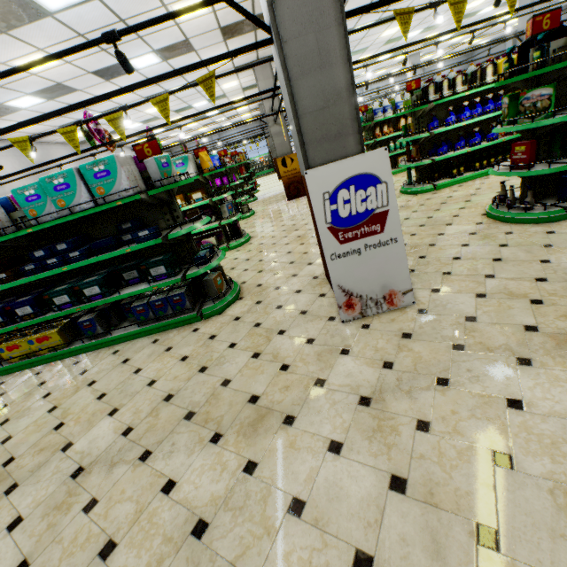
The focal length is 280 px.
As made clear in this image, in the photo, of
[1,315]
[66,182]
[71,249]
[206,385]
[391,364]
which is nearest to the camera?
[391,364]

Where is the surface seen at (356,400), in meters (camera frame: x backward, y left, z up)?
(-2.29, -0.59, -0.95)

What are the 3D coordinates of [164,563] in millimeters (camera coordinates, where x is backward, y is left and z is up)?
(-1660, 698, -1642)

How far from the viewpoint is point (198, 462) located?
7.18 feet

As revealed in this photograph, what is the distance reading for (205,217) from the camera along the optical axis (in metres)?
4.31

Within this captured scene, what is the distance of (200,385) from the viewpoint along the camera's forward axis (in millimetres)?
2975

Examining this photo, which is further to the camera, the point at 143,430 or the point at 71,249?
the point at 71,249

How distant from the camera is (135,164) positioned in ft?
13.4

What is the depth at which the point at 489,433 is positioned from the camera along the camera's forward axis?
1798 millimetres

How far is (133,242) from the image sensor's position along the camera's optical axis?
13.0 feet

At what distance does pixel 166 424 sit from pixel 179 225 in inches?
96.6

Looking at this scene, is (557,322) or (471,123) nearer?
(557,322)

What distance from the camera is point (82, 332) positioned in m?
4.62

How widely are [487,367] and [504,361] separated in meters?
0.14

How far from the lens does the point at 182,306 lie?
13.9ft

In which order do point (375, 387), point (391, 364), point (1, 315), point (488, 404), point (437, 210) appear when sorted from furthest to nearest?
point (437, 210)
point (1, 315)
point (391, 364)
point (375, 387)
point (488, 404)

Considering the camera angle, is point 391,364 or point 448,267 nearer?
point 391,364

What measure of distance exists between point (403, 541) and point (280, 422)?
1.08 m

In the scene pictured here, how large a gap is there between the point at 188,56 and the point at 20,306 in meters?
8.08

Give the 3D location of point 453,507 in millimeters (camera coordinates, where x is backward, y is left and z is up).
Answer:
(-1525, -913, -1204)

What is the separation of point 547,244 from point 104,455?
5.35m

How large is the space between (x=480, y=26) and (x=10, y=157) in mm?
24339

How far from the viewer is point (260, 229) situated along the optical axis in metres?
8.56
